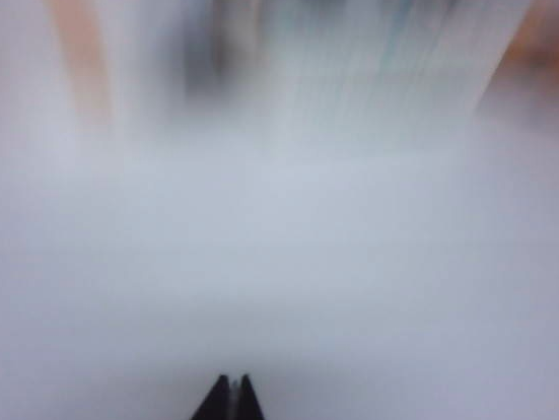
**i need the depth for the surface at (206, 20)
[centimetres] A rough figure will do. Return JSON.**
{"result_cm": 19}

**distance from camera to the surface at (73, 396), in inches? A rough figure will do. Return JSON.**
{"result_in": 6}

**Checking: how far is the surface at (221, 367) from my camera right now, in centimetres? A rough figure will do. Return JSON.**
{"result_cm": 15}

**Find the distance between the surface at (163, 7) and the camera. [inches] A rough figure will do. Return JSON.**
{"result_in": 7}

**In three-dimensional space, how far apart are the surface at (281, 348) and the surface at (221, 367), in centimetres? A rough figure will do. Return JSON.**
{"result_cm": 2}

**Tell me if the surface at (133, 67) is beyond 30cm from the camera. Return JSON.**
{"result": false}

